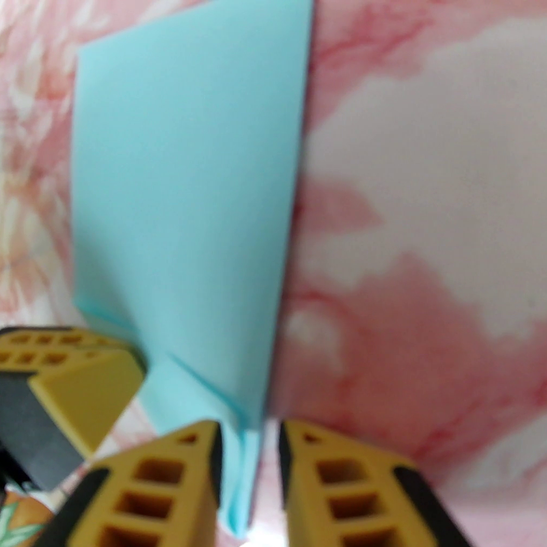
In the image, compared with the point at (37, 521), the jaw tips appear higher.
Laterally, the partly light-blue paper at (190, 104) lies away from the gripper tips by 18 mm left.
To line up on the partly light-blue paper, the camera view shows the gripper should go up.
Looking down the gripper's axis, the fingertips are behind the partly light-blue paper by 34 mm.
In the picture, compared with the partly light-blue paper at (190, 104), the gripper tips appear lower.
